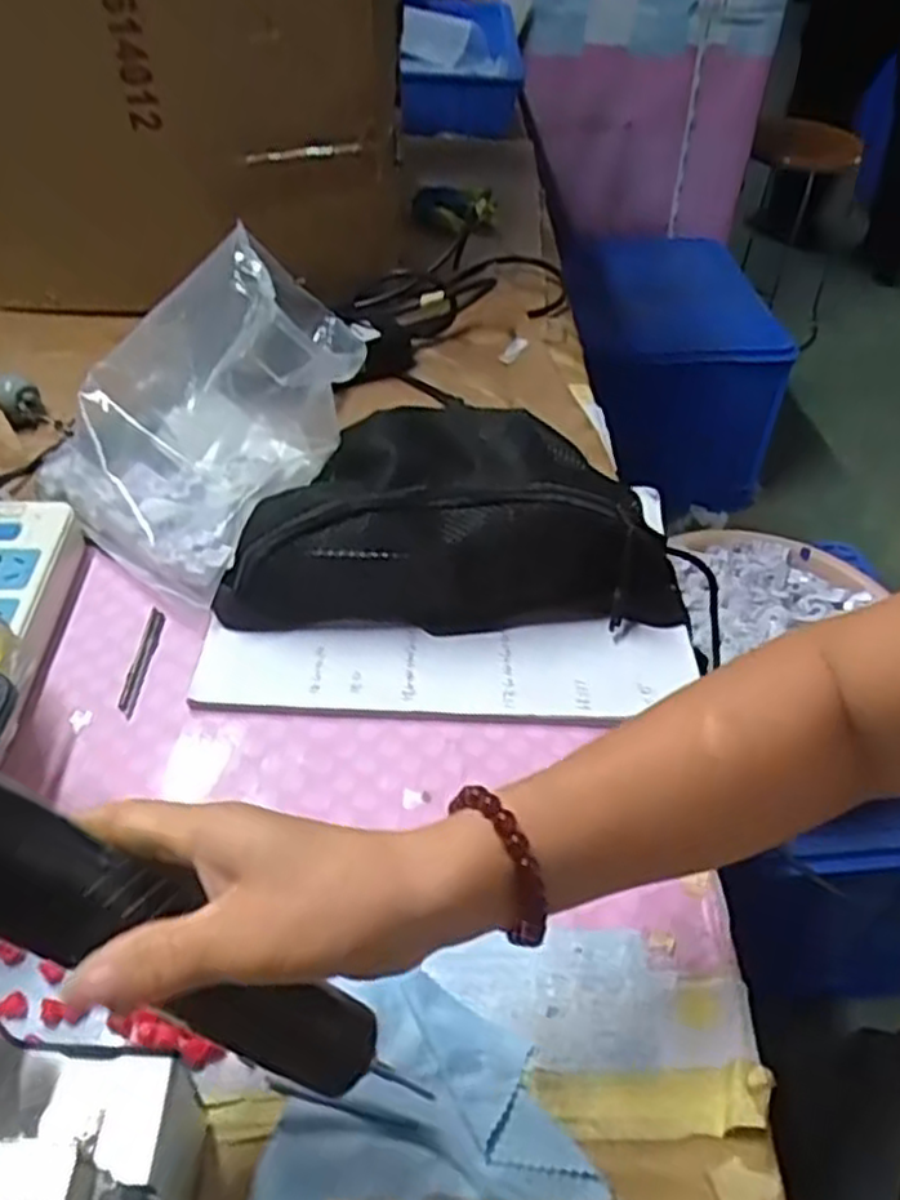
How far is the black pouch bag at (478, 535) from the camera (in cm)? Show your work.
Endpoints: (211, 602), (677, 584)
Physical size ≈ 28.9 cm
Size in pixels = sqrt((677 - 211)^2 + (602 - 584)^2) = 466 px
Focal length ≈ 900 px
Depth = focal length * physical size / size in pixels = 900 * 28.9 / 466 = 55.8 cm
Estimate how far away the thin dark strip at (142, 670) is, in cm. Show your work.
Endpoints: (160, 611), (122, 715)
Physical size ≈ 6.4 cm
Size in pixels = sqrt((160 - 122)^2 + (715 - 611)^2) = 111 px
Depth = focal length * physical size / size in pixels = 900 * 6.4 / 111 = 51.9 cm
